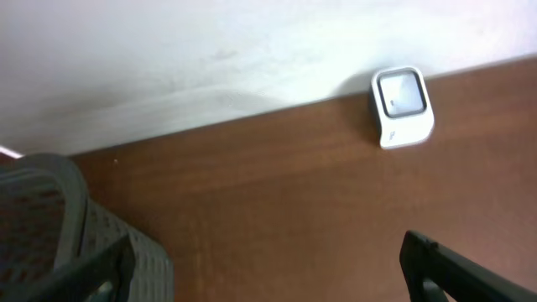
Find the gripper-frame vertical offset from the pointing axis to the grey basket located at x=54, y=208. 13.0 centimetres down.
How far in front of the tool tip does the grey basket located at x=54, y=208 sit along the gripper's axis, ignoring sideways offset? About 18.8 centimetres.
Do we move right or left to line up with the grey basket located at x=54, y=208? Left.
